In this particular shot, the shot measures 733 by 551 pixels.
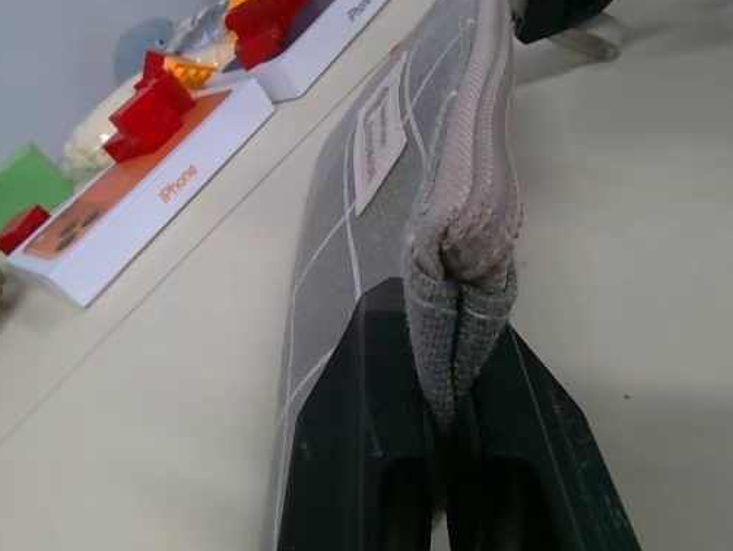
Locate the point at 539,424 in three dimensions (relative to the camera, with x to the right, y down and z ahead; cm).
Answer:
(1.8, 1.6, 6.2)

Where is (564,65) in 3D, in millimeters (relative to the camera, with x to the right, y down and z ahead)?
(79, -85, 229)

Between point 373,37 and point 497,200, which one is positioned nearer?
point 497,200

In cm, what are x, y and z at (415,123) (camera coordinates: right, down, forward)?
(1.2, -3.9, 14.8)

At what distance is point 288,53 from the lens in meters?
0.375

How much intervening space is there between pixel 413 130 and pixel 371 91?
6.9 cm

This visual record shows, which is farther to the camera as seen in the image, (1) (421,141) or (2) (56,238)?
(2) (56,238)

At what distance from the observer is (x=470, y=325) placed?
0.065 m

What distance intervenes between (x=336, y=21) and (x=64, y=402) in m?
0.294

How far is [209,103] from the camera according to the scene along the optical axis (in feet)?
1.270

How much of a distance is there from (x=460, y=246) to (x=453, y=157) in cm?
1.6

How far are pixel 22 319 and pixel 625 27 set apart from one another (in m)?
0.366

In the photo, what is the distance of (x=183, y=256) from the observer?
1.005 feet

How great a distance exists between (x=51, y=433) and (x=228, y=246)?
11.2 centimetres

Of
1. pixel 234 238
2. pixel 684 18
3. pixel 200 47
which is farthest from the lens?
pixel 200 47

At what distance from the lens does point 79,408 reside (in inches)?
9.79

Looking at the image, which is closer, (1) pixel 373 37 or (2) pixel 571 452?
(2) pixel 571 452

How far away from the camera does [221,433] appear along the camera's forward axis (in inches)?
7.41

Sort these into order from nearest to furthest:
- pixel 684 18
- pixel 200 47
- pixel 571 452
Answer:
pixel 571 452
pixel 684 18
pixel 200 47

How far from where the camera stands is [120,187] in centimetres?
35.4

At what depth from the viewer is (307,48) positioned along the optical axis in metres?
0.382

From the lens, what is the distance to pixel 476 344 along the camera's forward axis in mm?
65
